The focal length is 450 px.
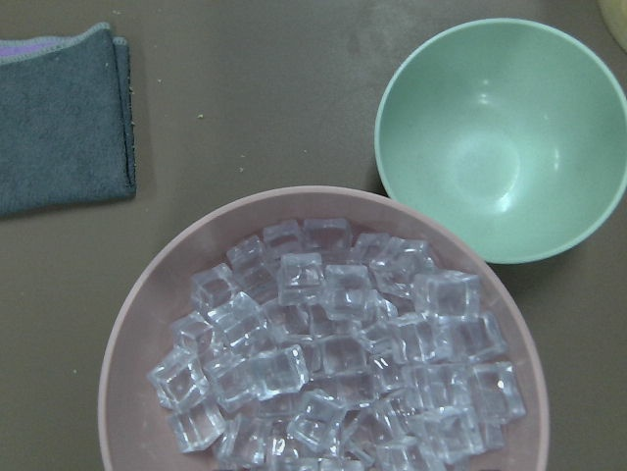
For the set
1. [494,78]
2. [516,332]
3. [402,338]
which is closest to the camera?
[516,332]

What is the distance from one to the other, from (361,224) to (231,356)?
102 millimetres

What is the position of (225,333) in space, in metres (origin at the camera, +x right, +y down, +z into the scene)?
(-0.049, 0.054, 0.249)

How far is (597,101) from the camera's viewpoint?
0.818 ft

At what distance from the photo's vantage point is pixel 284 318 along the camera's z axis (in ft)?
0.808

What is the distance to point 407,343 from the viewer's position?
22.5 cm

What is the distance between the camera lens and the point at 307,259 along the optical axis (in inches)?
9.48

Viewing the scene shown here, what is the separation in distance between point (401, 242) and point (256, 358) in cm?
10.2

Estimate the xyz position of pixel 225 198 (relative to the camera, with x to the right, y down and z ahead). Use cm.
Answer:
(-6.2, -2.5, 31.5)

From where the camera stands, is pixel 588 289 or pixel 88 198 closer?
pixel 588 289

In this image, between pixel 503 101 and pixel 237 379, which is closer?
pixel 237 379

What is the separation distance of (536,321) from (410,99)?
0.521 ft

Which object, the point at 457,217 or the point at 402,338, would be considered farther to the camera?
the point at 457,217

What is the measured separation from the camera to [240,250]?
0.814 feet

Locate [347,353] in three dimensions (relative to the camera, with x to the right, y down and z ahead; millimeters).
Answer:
(17, 63, 240)

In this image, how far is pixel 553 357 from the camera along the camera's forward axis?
11.09 inches

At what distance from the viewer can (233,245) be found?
0.245 m

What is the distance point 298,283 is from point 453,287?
80 millimetres

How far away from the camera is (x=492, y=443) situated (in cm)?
21.1

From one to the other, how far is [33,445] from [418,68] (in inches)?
13.97

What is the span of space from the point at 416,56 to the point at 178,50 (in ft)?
0.584

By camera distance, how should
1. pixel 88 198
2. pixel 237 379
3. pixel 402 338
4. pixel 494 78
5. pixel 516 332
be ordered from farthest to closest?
pixel 88 198
pixel 494 78
pixel 237 379
pixel 402 338
pixel 516 332

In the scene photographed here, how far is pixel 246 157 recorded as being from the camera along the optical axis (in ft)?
1.039
